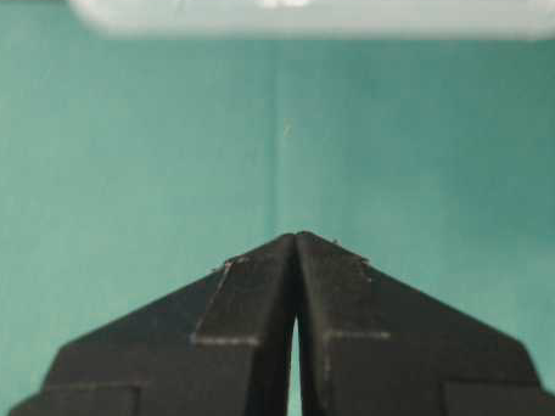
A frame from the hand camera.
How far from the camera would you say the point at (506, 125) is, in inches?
The camera is 13.0in from the point at (506, 125).
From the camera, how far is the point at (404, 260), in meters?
0.328m or so.
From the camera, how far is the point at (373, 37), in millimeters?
Somewhere near 308mm.
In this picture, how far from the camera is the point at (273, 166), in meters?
Roughly 0.306m from the viewpoint.
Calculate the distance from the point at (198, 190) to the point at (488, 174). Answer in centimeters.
Straight line: 12.3cm.
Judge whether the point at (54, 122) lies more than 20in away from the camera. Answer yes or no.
No.
